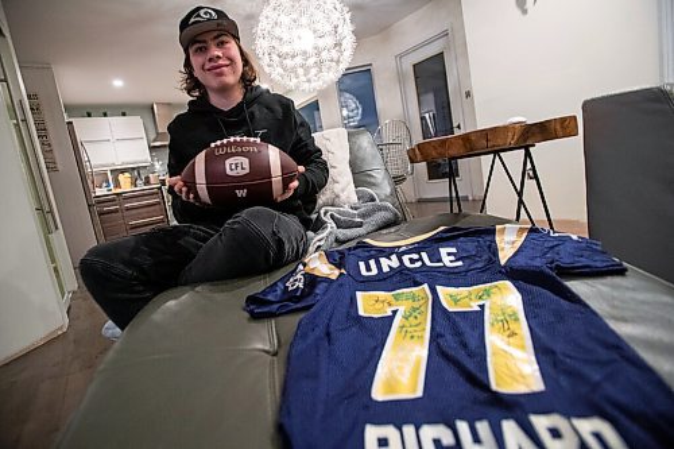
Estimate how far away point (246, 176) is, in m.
1.11
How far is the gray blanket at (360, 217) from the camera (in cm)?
135.2
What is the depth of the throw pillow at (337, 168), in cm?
157.3
